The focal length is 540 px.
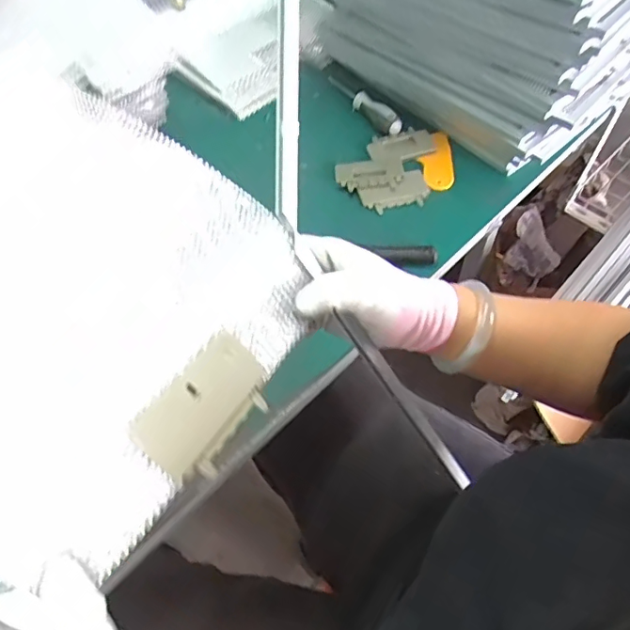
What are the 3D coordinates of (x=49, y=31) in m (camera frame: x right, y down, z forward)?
(-0.305, -0.326, 0.624)

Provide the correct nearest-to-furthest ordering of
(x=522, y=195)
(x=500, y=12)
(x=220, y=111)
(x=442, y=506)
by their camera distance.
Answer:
(x=500, y=12), (x=442, y=506), (x=522, y=195), (x=220, y=111)

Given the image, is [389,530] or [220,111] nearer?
[389,530]

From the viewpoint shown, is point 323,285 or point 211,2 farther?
point 211,2

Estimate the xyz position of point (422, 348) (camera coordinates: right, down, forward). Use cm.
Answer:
(8.4, 2.6, 42.3)

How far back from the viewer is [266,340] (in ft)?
1.172

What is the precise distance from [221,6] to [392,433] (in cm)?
87.5

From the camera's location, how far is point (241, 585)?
635 mm

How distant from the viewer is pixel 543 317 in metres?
0.427

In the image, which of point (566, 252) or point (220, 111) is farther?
point (566, 252)

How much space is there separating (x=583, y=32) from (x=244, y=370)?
16.85 inches

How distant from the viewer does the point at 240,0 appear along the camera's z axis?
0.998 meters

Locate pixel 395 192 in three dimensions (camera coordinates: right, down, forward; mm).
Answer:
(100, -152, 671)

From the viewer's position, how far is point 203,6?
3.439 feet

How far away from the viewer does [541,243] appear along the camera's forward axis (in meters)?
1.162

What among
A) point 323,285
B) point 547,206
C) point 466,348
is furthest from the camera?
point 547,206

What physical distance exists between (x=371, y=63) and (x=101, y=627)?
686mm

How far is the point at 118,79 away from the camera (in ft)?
2.034

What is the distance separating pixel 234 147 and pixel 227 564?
0.832m

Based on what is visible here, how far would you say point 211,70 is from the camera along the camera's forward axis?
1.156 meters

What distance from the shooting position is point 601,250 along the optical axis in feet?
2.842

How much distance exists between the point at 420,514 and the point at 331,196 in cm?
39.4

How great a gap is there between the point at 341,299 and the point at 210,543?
36.50 inches
